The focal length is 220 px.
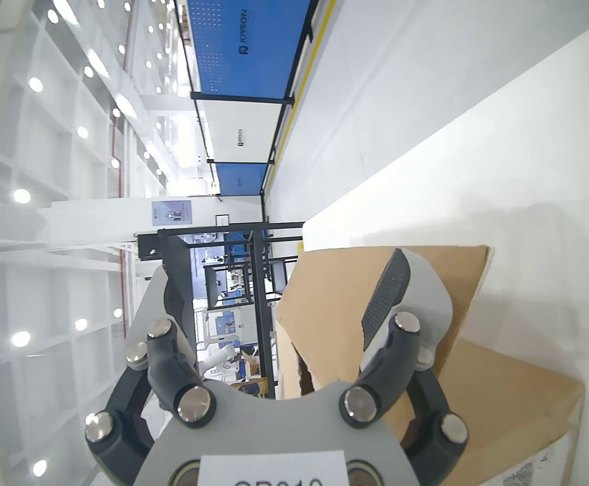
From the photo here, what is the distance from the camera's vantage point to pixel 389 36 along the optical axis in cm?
113.1

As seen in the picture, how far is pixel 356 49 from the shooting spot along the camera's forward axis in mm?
1447

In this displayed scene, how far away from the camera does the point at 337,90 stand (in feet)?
5.712

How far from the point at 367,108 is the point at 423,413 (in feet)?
5.383

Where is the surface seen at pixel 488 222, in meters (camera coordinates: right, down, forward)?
(0.170, -0.015, 0.186)

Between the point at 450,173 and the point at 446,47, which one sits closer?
the point at 450,173

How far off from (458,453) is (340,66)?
2.171 meters

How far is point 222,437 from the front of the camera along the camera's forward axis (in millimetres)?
51

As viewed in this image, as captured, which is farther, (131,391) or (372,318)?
(372,318)

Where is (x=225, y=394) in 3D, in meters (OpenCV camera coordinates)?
(-0.018, 0.042, 0.059)

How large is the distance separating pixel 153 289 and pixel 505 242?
9.81 inches

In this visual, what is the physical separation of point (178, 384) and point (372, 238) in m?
0.356

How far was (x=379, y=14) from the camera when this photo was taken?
3.890 feet

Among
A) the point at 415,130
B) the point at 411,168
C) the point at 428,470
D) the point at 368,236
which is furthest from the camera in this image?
the point at 415,130

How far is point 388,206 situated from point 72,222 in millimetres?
4813

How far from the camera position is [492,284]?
7.40 inches

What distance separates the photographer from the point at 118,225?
3.603 meters

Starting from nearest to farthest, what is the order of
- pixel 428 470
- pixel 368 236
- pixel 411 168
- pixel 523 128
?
pixel 428 470 → pixel 523 128 → pixel 411 168 → pixel 368 236

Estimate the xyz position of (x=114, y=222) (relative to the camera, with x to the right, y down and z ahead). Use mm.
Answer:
(-2961, -274, 3582)

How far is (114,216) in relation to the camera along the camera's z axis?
11.743ft

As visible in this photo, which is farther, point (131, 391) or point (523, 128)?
point (523, 128)

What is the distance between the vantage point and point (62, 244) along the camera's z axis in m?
3.367

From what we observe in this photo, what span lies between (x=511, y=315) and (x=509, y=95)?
17.6 cm
